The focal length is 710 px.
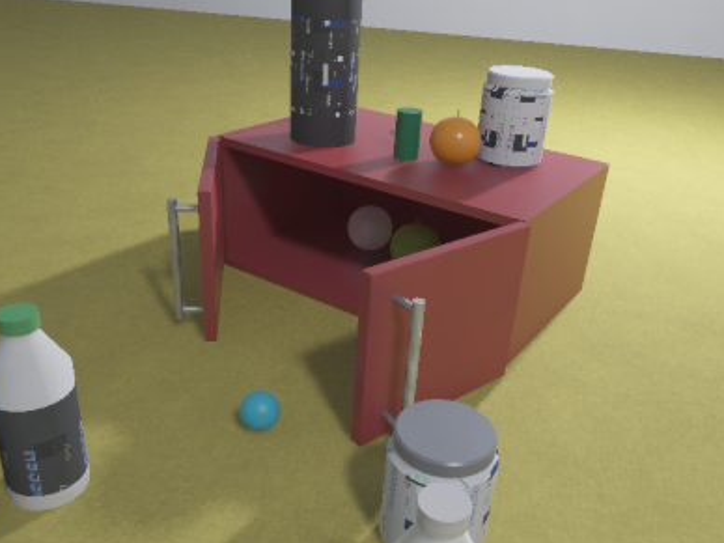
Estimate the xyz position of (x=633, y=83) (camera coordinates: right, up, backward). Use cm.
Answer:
(96.9, 67.1, -255.2)

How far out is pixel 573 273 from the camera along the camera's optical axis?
3.141ft

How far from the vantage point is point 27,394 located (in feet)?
1.779

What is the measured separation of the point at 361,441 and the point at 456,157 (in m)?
0.373

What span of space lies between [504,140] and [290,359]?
1.219 ft

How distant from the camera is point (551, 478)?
65.9cm

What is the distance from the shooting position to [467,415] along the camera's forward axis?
0.556 meters

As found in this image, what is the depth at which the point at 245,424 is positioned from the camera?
68.5 cm

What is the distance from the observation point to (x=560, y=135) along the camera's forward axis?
5.968 feet

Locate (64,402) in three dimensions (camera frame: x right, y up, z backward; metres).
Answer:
(-0.237, -0.104, -0.567)

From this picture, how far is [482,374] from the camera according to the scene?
2.541 ft

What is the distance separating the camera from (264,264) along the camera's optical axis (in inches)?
39.94

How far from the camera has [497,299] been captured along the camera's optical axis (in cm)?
73.8

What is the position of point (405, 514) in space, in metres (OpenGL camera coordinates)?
(0.033, -0.184, -0.533)
